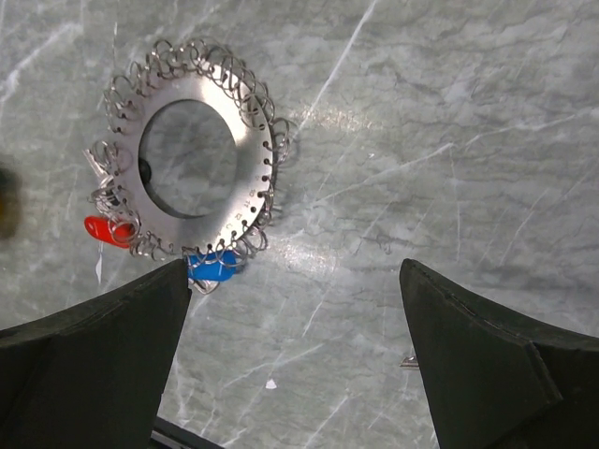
Prompt: Distance between end-effector fingertips and the red key at pixel (x=96, y=224)?
Response: roughly 8.9 inches

Prompt: whats the distance to the blue key at pixel (x=209, y=271) from the gripper fingers
Response: roughly 5.4 inches

